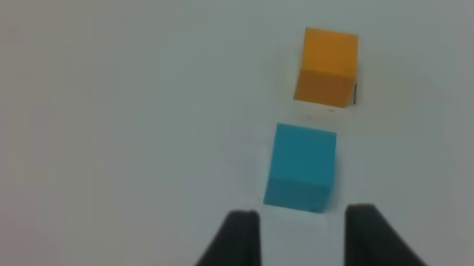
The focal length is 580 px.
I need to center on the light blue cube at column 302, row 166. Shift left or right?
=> Relative to my fingers, the light blue cube at column 302, row 166 is on my right.
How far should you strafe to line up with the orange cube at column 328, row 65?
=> The arm's lateral step to align the jaws with the orange cube at column 328, row 65 is 4.2 cm to the right.
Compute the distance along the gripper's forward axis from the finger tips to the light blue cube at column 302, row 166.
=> Along the gripper's pointing direction, the light blue cube at column 302, row 166 lies ahead of the fingertips by 21.5 cm.
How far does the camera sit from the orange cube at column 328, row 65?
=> Seen from the camera, the orange cube at column 328, row 65 lies at a depth of 41.0 cm.
